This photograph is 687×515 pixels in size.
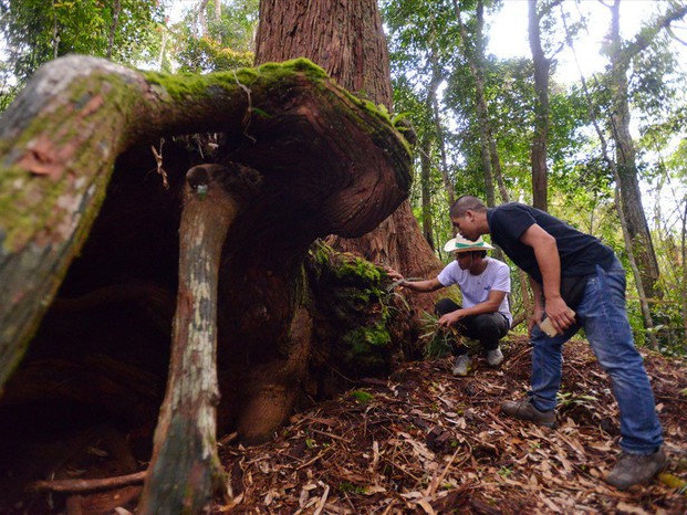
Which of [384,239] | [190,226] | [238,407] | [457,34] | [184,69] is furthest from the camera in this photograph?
[184,69]

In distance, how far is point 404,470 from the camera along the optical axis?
2.70 meters

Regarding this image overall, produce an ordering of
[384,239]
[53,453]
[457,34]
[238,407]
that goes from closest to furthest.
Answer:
[53,453], [238,407], [384,239], [457,34]

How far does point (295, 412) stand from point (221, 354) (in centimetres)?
90

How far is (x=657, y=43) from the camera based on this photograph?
376 inches

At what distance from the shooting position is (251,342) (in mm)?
3141

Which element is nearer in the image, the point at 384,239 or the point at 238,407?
the point at 238,407

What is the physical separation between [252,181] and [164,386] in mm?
1560

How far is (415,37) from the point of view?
29.6ft

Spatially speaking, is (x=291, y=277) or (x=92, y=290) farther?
(x=291, y=277)

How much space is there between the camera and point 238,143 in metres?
2.50

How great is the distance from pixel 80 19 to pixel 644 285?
47.9 feet

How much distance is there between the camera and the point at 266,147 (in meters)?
2.49

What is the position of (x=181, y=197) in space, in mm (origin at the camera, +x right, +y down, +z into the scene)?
(-934, -348, 2375)

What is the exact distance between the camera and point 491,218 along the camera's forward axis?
3282 millimetres

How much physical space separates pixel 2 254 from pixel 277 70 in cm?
172

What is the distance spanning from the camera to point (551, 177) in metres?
13.6

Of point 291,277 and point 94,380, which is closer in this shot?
point 94,380

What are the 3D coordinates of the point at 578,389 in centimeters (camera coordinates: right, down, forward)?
(220, 124, 395)

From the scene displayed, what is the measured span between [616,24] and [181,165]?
14771 mm

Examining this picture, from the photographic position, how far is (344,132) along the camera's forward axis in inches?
98.5

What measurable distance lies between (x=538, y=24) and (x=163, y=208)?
1170 cm

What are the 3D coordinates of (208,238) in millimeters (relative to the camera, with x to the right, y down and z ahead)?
(-687, -98, 2094)
